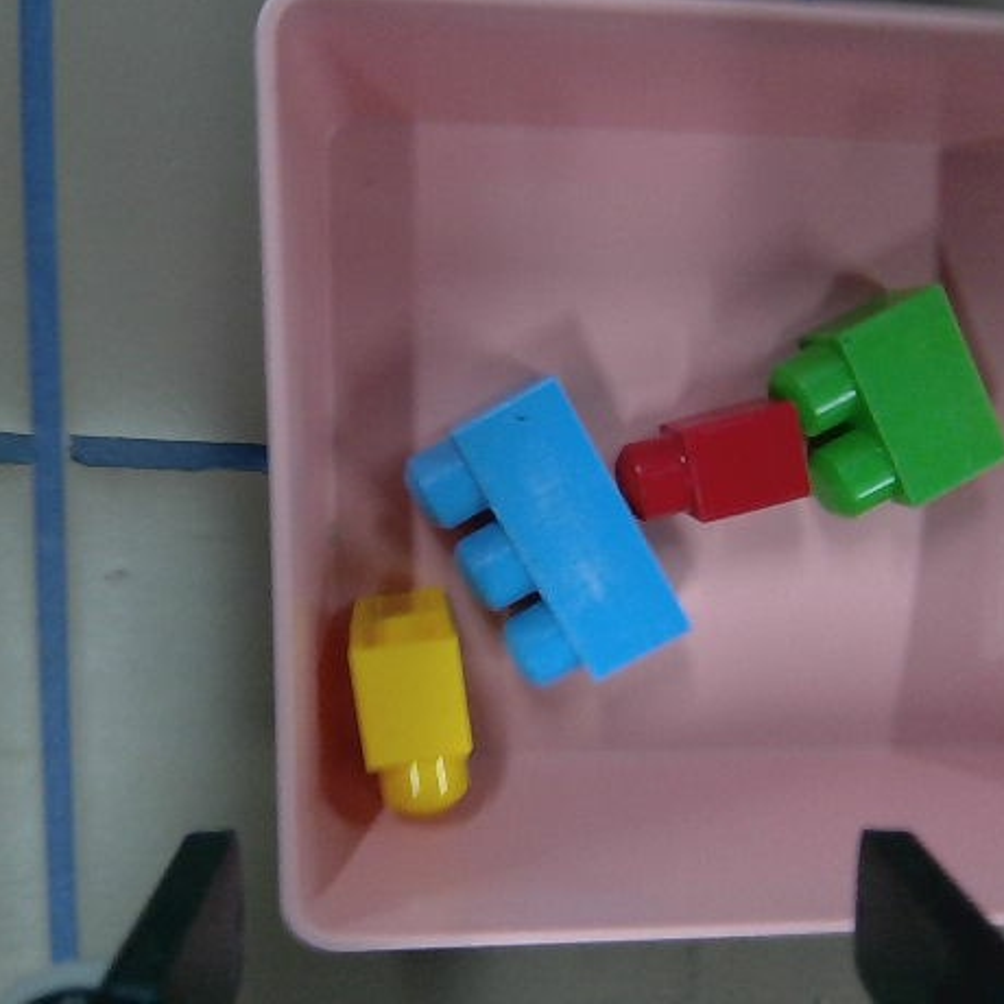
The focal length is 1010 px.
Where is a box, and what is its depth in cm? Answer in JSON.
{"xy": [647, 885], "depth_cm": 29.0}
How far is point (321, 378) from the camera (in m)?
0.326
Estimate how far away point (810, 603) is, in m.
0.367
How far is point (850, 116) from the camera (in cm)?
31.6
